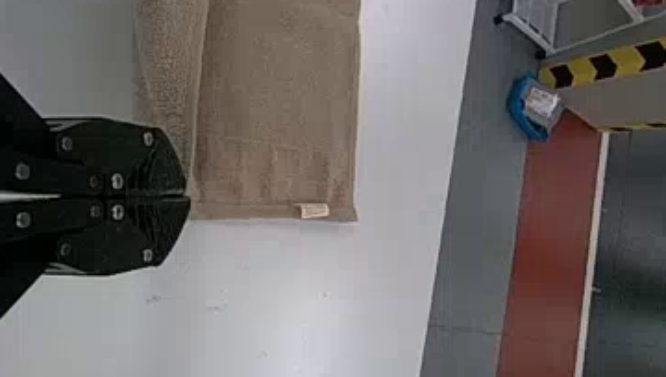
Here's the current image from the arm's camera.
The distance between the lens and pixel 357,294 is 0.424 meters.
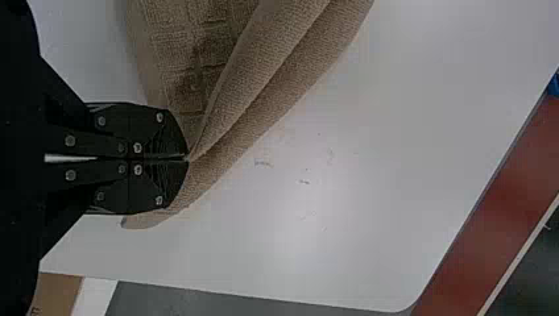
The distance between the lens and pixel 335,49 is 0.217 meters.
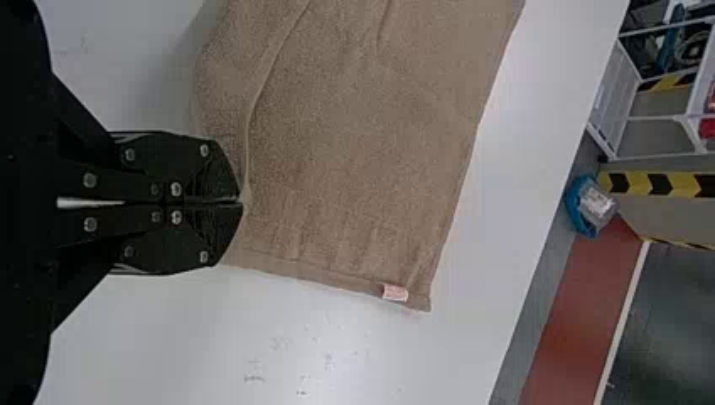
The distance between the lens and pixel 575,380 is 2.191 meters.
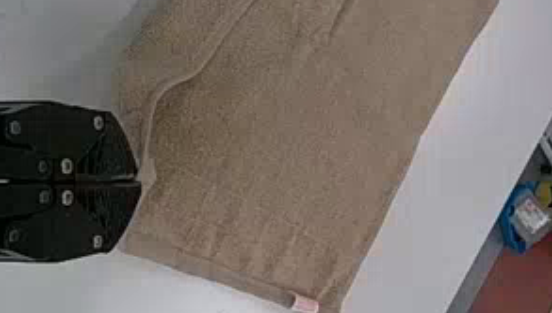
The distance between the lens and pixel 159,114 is 0.288 meters.
